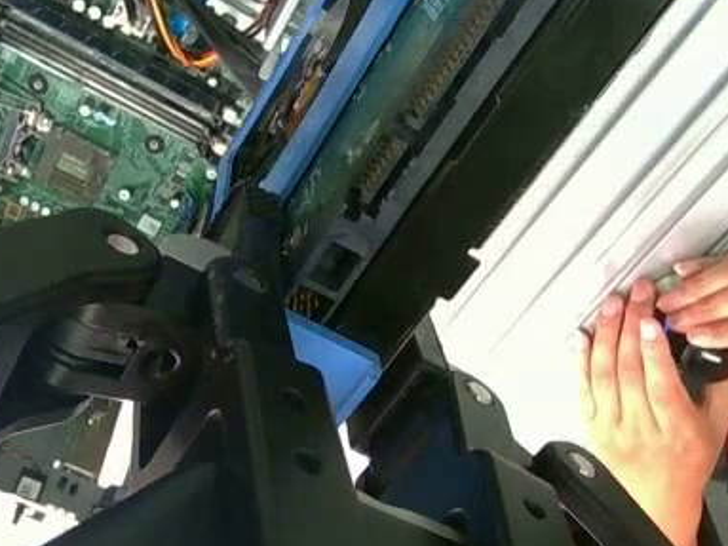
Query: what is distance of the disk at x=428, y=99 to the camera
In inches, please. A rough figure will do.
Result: 5 inches.
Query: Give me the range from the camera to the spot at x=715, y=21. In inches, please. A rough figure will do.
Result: 18 inches.
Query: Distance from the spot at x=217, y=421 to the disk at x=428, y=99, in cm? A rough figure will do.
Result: 6 centimetres.
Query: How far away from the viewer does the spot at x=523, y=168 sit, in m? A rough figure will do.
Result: 0.12 metres.
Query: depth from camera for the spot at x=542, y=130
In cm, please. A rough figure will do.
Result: 11 centimetres.
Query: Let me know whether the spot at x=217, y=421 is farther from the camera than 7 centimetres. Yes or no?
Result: Yes.
